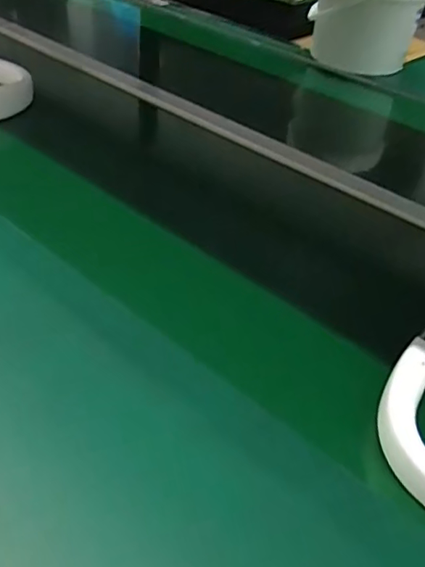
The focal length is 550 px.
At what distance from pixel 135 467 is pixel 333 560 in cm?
15.7

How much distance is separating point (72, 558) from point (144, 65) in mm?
1362

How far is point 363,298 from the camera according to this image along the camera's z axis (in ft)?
5.558

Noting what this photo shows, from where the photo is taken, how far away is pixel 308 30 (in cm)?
137.8

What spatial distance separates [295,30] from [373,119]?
0.322 m

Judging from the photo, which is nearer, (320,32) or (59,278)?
(59,278)

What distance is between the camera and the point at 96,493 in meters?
0.409

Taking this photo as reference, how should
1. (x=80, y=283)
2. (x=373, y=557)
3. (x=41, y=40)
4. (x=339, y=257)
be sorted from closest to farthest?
(x=373, y=557) → (x=80, y=283) → (x=41, y=40) → (x=339, y=257)

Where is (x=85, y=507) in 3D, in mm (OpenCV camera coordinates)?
(-92, 163, 400)

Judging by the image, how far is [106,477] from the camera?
420 millimetres

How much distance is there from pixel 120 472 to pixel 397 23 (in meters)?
1.114

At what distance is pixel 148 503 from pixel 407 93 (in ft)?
3.650

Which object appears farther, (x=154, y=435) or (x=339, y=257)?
(x=339, y=257)

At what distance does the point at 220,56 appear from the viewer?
1.414 metres

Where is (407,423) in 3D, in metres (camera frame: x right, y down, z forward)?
(0.153, 0.110, 0.435)

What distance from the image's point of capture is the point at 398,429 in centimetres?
43.3

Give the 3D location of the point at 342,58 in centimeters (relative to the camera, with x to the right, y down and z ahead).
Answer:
(29.1, -50.3, 124.4)

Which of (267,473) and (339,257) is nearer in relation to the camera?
(267,473)

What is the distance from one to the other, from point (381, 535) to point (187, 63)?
51.20 inches

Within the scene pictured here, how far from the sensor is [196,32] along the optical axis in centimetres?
143.6

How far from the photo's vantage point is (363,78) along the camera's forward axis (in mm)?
1245

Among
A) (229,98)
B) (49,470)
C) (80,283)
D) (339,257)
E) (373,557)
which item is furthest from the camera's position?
(339,257)

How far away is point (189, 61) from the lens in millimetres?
1436
